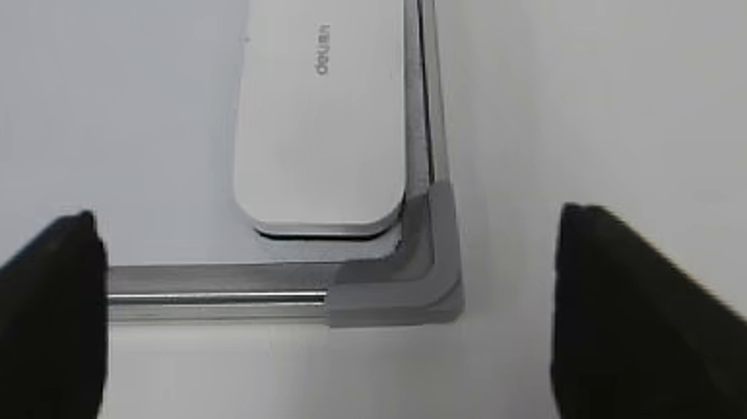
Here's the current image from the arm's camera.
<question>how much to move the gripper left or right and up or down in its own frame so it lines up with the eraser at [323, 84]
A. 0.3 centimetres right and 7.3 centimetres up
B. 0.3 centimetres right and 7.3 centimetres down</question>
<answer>B. 0.3 centimetres right and 7.3 centimetres down</answer>
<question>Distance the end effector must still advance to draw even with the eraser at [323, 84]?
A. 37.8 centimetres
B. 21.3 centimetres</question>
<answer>B. 21.3 centimetres</answer>
